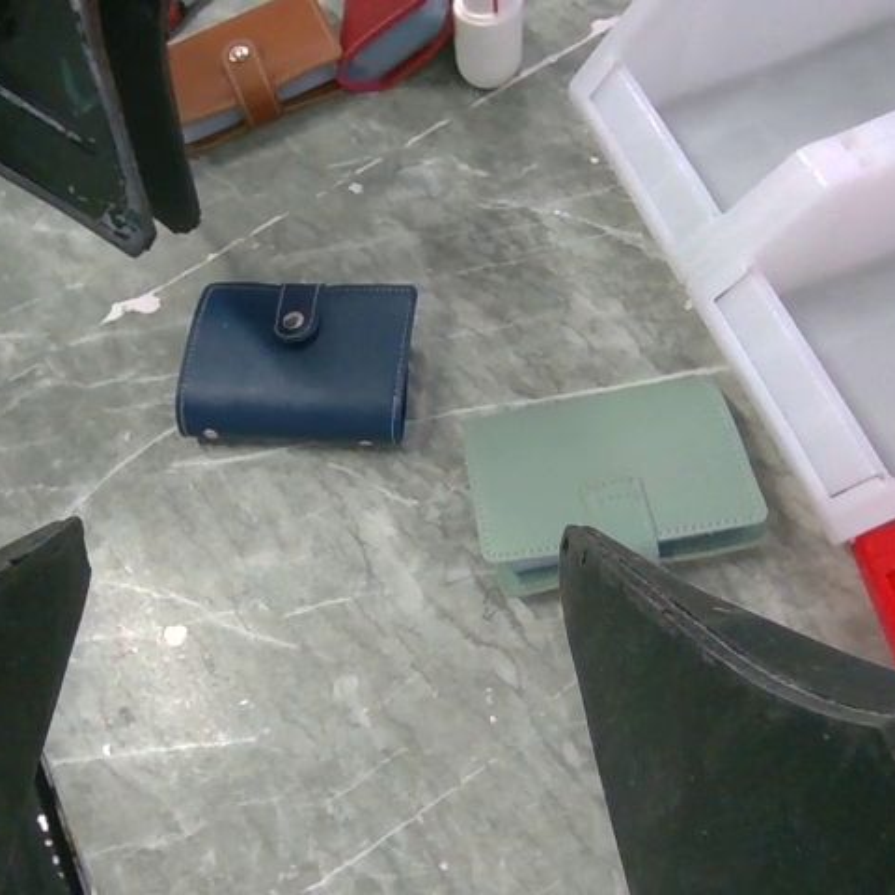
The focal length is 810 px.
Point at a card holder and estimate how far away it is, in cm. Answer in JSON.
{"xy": [297, 345], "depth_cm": 36.6}
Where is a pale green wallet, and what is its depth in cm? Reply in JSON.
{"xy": [621, 461], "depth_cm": 31.6}
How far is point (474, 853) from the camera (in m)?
0.303
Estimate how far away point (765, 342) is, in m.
0.311
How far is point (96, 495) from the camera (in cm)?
39.3
